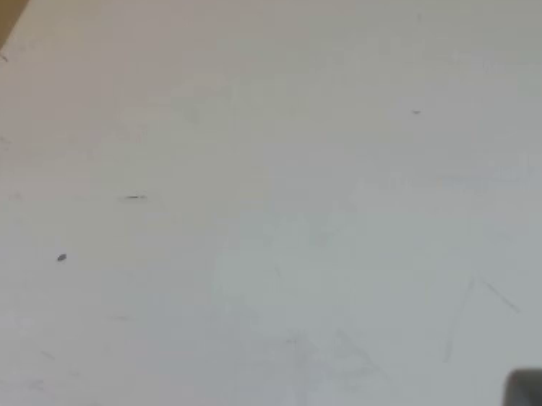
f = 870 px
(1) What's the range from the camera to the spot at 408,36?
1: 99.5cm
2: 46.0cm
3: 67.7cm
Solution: 2
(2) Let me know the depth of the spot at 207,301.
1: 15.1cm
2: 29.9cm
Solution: 2
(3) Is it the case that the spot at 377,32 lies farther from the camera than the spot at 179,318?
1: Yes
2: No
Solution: 1
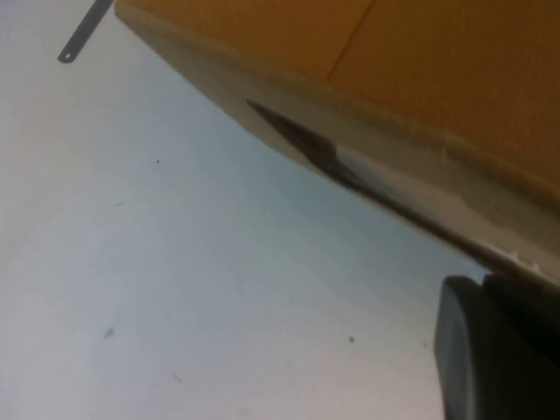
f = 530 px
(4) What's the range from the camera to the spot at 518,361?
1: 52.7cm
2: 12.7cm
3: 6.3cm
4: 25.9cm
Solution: 3
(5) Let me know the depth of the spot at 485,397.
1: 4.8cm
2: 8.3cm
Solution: 1
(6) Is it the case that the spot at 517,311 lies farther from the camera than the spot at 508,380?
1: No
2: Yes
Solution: 2
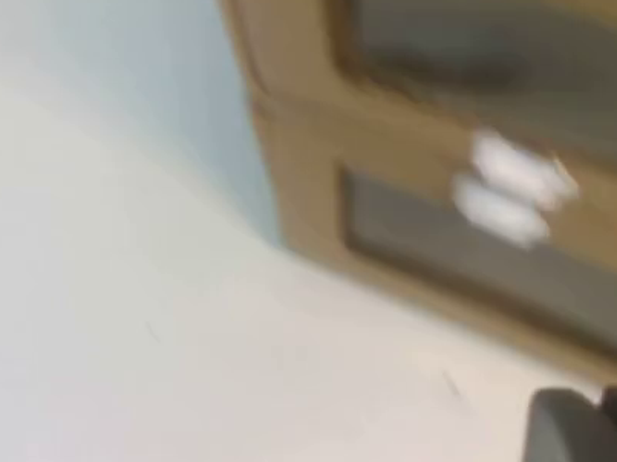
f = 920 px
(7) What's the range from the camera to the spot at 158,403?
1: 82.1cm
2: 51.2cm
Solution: 2
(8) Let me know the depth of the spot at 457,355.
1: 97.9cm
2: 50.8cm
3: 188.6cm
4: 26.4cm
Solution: 2
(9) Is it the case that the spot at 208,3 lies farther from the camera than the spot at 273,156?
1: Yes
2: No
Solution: 1
